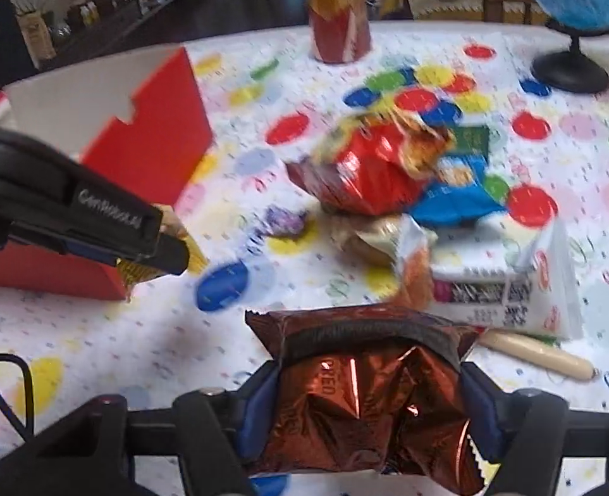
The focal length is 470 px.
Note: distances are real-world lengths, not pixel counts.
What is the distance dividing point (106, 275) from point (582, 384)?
12.51 inches

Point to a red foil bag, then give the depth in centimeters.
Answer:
[365, 399], 12.4 centimeters

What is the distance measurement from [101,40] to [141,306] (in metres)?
3.082

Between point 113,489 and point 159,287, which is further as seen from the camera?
point 159,287

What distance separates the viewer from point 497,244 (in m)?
0.309

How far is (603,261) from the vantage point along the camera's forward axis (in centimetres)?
28.0

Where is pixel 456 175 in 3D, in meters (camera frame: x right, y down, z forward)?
(0.103, -0.050, 0.308)

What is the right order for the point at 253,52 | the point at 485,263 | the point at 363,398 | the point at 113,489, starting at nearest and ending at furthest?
the point at 113,489 → the point at 363,398 → the point at 485,263 → the point at 253,52

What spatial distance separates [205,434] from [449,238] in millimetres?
275

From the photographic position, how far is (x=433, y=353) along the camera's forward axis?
4.94 inches

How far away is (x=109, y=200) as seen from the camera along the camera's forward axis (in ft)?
0.485

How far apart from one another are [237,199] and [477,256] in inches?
7.90

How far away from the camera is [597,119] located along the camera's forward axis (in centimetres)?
39.6

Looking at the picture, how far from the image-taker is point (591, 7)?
1.169ft

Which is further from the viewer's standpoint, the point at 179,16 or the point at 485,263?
the point at 179,16

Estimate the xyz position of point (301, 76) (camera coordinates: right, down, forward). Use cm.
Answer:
(-0.8, -20.4, 54.1)

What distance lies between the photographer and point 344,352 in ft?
0.425

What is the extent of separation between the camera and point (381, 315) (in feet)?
0.440
